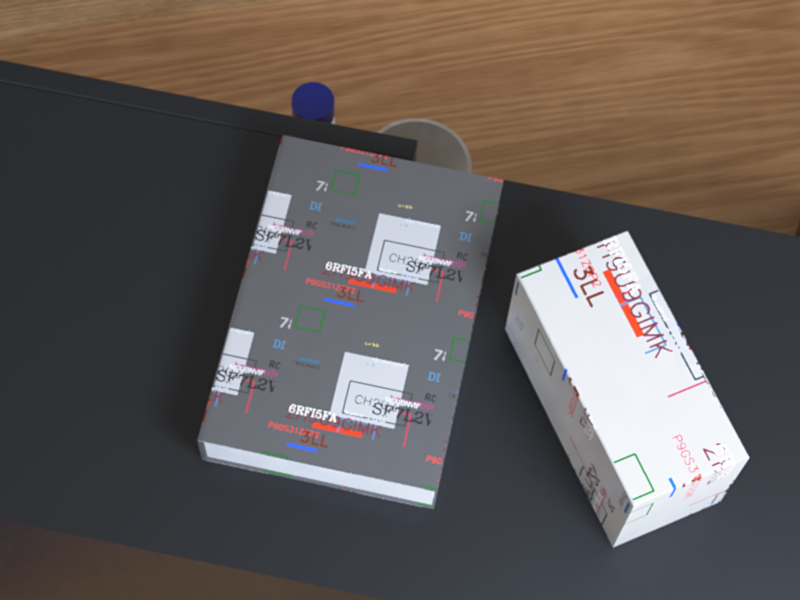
larger camera distance the book seen at x=353, y=322 or the spot at x=639, y=137: spot at x=639, y=137
which farther the spot at x=164, y=7 vs the box seen at x=622, y=388: spot at x=164, y=7
viewer distance to the spot at x=241, y=486 (mm): 905
nearest pick (the spot at x=739, y=343, the spot at x=458, y=167): spot at x=739, y=343
farther object (the spot at x=557, y=466 | the spot at x=447, y=136): spot at x=447, y=136
the box seen at x=622, y=388–the book seen at x=353, y=322 distance (mm): 149
